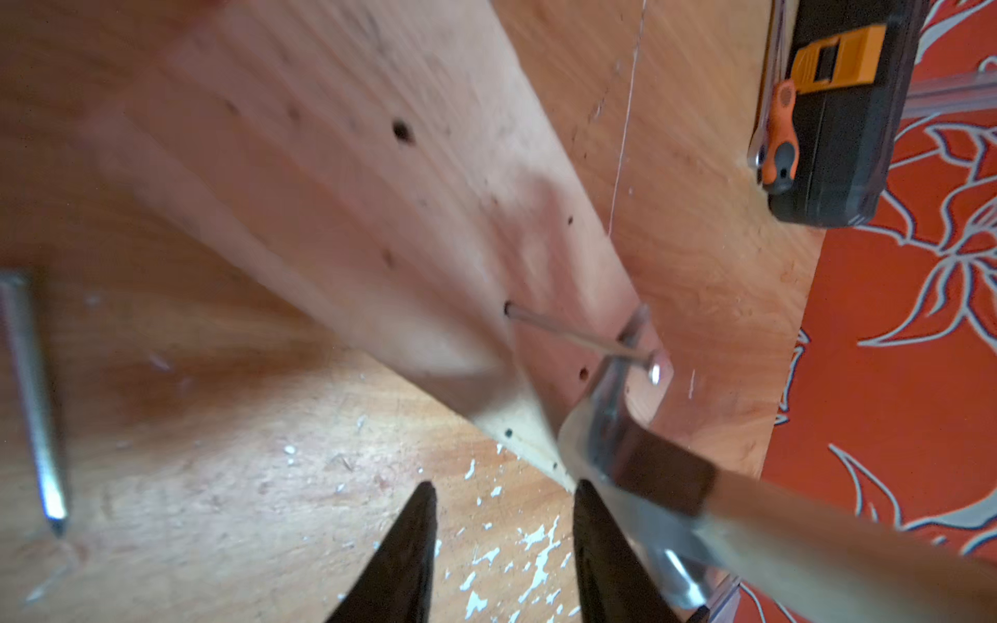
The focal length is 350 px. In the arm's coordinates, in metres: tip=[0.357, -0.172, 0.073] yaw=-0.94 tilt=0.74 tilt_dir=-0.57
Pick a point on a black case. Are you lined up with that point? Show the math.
Black case: pixel (846, 122)
Spot straight below the gripper: (413, 415)
Offset right in the picture ≈ 0.371 m
Offset up in the picture ≈ 0.144 m
Picture right, in the arm's axes = (cos(yaw), sin(yaw)) = (cos(-0.94), sin(-0.94)) = (0.590, -0.808)
Picture up, in the arm's axes = (-sin(yaw), cos(yaw)) = (0.808, 0.590)
Move = offset right × picture right + offset up × picture up = 0.371 × (0.590, -0.808) + 0.144 × (0.808, 0.590) = (0.335, -0.215) m
Goal = tip + move = (0.357, -0.172) + (0.335, -0.215) = (0.692, -0.387) m
Distance to move = √(0.335² + (-0.215)²) = 0.398 m
Lined up (within 0.02 m)? 0.398 ≥ 0.02, so no
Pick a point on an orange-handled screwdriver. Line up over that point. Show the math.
Orange-handled screwdriver: pixel (784, 146)
Spot straight below the gripper: (413, 415)
Offset right in the picture ≈ 0.337 m
Offset up in the picture ≈ 0.126 m
Picture right, in the arm's axes = (cos(yaw), sin(yaw)) = (cos(-0.94), sin(-0.94)) = (0.590, -0.808)
Picture up, in the arm's axes = (-sin(yaw), cos(yaw)) = (0.808, 0.590)
Move = offset right × picture right + offset up × picture up = 0.337 × (0.590, -0.808) + 0.126 × (0.808, 0.590) = (0.301, -0.198) m
Goal = tip + move = (0.357, -0.172) + (0.301, -0.198) = (0.658, -0.370) m
Distance to move = √(0.301² + (-0.198)²) = 0.360 m
Already lined up (within 0.02 m)? 0.360 ≥ 0.02, so no
